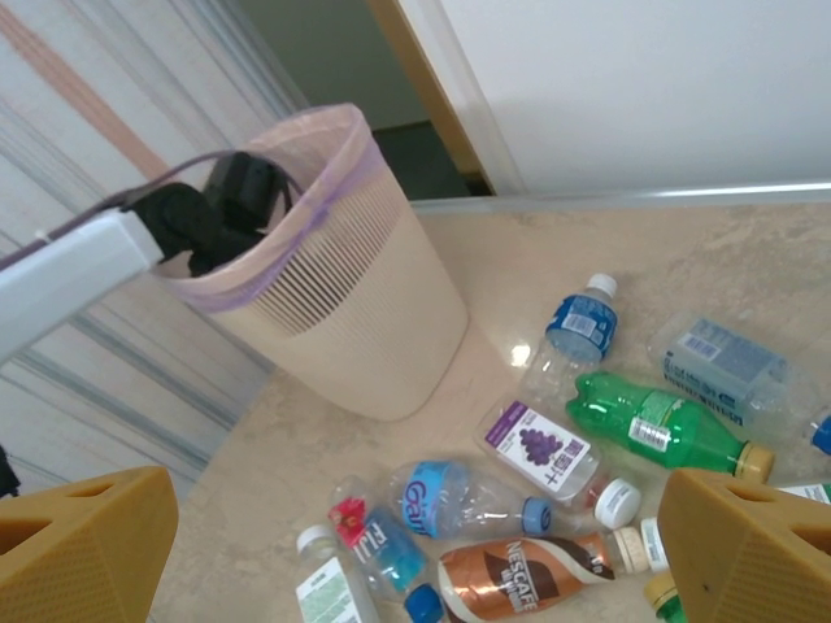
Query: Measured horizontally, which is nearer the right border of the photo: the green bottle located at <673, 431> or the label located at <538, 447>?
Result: the green bottle
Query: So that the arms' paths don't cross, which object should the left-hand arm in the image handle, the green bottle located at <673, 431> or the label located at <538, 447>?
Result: the label
